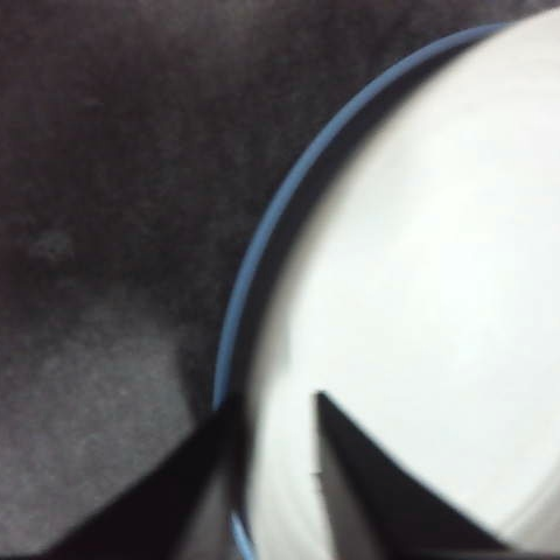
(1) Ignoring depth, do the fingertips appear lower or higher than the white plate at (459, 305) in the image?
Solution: lower
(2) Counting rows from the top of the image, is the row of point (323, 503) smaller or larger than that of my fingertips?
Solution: larger
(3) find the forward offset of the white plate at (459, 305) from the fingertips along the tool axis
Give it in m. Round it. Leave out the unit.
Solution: 0.05
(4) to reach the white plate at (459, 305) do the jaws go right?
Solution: yep
